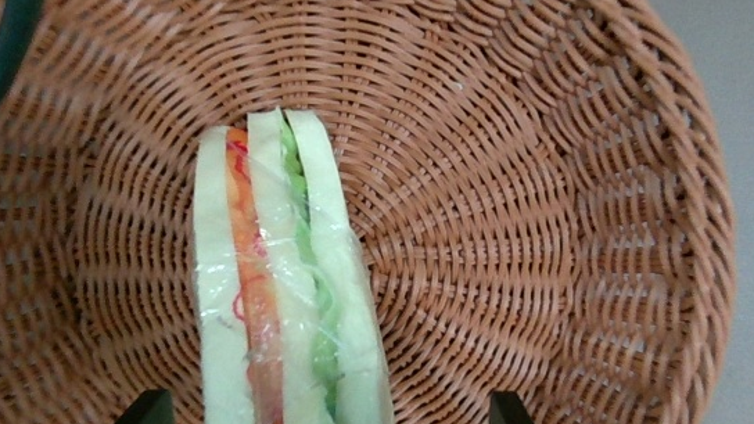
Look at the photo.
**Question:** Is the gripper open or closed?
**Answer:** Open

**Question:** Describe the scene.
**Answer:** A sandwich in clear plastic wrap, with white bread and orange and green fillings, lies in a round brown woven basket. A plain grey surface shows beyond the basket's rim on the right. Two dark gripper tips poke in at the bottom edge.

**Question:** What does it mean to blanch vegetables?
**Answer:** Boil briefly, then chill in ice water

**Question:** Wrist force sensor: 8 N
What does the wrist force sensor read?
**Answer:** 8 N

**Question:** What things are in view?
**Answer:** A wrapped sandwich, a woven basket, dark gripper tips

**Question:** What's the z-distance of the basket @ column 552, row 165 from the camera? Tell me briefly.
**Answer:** The depth is 223 millimeters.

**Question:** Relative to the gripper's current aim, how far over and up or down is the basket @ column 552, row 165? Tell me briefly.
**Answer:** You'd go 86 millimeters to the right and 67 millimeters up.

